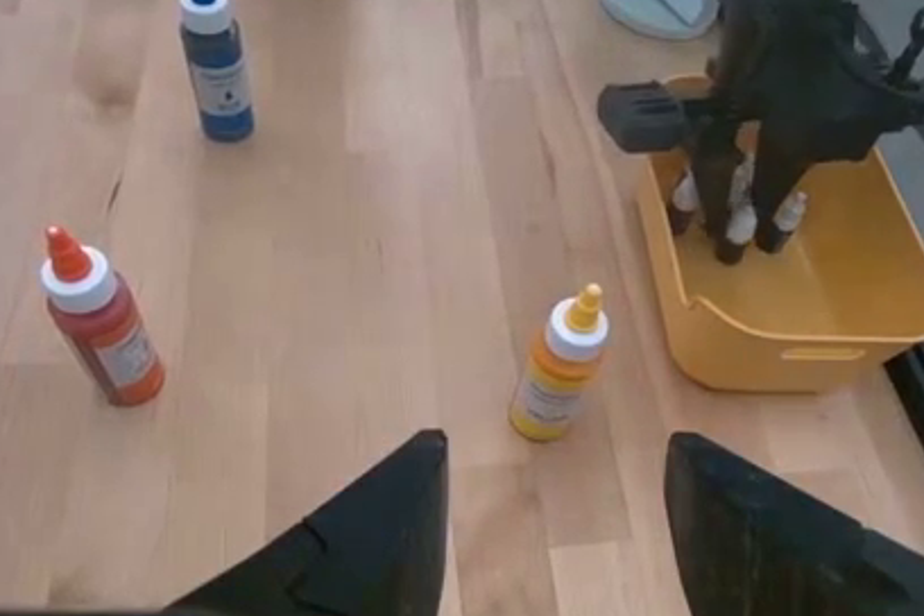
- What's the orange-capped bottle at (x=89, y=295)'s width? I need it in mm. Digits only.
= 35
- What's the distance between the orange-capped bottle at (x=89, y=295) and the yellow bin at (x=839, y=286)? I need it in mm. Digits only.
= 433
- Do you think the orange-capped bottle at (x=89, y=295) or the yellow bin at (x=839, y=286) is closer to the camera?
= orange-capped bottle
